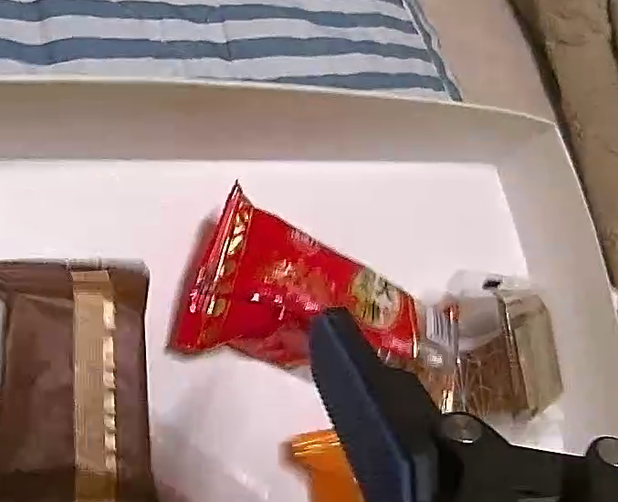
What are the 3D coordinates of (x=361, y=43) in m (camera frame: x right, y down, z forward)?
(0.029, -0.099, 0.266)

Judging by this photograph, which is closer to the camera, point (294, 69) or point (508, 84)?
point (294, 69)

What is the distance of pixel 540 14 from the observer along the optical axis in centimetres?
44.3

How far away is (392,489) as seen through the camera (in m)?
0.080

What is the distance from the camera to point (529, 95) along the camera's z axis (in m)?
0.379

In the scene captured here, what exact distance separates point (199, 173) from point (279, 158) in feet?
0.113

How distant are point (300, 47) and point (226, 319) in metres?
0.130

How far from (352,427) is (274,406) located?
0.318 feet

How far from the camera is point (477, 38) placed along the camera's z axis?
0.360 m

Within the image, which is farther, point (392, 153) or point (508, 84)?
point (508, 84)

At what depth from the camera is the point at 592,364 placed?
286 mm

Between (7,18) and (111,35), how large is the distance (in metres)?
0.040

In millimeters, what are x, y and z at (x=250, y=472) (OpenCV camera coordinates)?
(-15, 72, 175)

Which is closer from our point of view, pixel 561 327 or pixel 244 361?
pixel 244 361

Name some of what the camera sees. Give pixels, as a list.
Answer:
- white tray [549, 159]
- brown snack packet [68, 395]

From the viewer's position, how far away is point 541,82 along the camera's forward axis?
40.0 cm

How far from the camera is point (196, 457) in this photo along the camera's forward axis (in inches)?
6.58

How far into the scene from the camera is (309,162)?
0.228m
